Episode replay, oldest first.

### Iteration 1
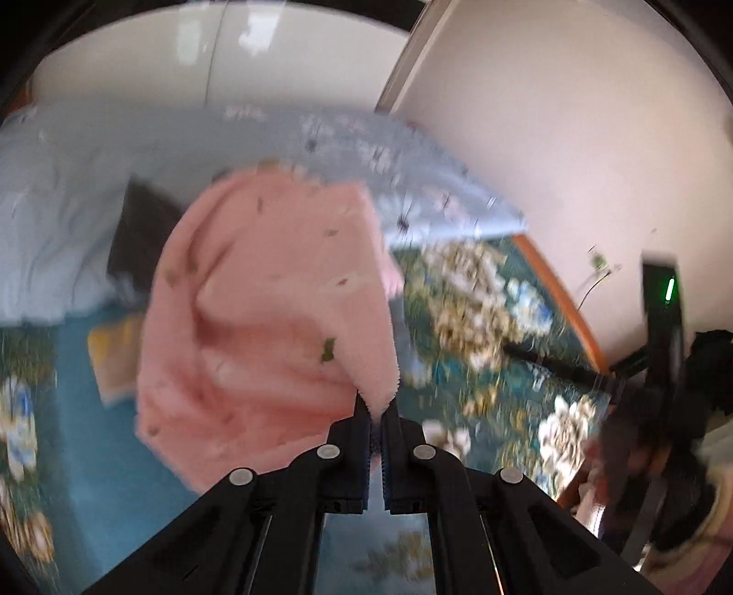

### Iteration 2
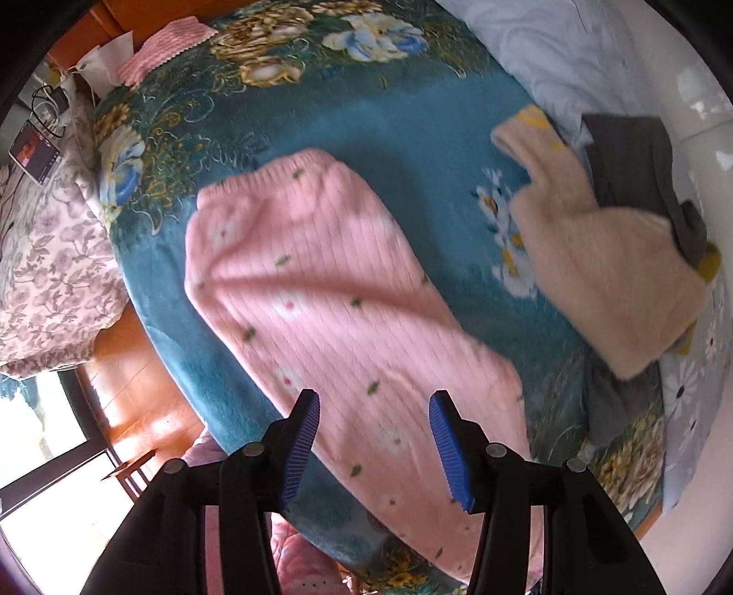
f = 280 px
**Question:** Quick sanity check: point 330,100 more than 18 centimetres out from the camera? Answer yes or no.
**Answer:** Yes.

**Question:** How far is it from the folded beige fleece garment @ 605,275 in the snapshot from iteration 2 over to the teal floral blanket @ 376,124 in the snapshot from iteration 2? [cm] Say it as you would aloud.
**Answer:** Thirty-nine centimetres.

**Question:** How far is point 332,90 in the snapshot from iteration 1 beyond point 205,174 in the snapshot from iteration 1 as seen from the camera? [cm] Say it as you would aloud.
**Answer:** Fifty-eight centimetres.

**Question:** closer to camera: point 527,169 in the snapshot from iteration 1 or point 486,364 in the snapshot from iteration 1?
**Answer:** Point 486,364 in the snapshot from iteration 1.

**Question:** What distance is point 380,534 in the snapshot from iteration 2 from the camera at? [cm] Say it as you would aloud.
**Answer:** Thirty-two centimetres.

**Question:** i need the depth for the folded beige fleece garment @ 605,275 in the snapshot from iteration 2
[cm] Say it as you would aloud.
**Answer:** Twenty-eight centimetres.

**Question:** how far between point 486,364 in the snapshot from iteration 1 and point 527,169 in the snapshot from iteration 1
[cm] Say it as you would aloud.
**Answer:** One hundred eleven centimetres.

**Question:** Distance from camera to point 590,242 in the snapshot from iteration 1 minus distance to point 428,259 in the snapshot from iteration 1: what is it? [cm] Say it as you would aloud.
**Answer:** Thirty-one centimetres.

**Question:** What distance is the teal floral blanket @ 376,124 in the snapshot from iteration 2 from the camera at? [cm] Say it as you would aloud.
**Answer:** Thirty-five centimetres.

